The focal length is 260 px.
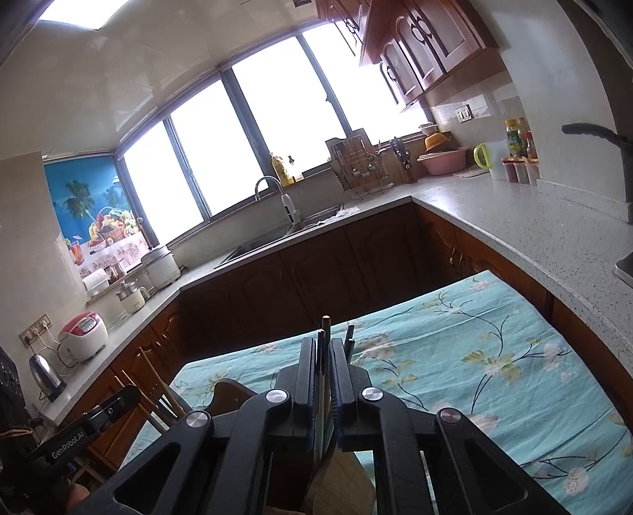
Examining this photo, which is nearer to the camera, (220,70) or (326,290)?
(326,290)

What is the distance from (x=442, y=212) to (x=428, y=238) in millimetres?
360

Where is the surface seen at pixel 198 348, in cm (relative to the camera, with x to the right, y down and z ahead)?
(-73.2, 55.0, 140.0)

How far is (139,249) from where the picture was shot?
1.923 m

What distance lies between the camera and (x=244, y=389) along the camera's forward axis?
0.160m

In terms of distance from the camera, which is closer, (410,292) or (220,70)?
(410,292)

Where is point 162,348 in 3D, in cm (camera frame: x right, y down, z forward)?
(-82.8, 46.9, 113.8)

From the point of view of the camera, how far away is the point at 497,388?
22.0 centimetres

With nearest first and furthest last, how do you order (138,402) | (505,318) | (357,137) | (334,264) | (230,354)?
(138,402)
(505,318)
(230,354)
(334,264)
(357,137)

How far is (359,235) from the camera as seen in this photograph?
124.2cm

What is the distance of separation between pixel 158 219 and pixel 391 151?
205.1 centimetres

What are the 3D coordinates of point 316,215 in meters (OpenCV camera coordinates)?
(0.000, -0.274, 1.662)

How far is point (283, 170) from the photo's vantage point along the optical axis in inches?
66.89

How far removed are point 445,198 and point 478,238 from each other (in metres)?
0.377

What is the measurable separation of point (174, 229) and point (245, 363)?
2027 millimetres

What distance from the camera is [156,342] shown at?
111.7 cm

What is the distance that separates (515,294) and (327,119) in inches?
69.76

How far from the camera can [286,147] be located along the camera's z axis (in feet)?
5.940

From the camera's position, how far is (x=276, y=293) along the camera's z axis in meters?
1.386

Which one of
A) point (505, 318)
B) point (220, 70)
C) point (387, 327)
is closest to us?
point (505, 318)

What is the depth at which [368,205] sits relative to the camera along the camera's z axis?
4.111 ft

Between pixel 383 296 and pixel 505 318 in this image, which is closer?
pixel 505 318

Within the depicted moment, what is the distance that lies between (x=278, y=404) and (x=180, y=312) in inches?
61.58
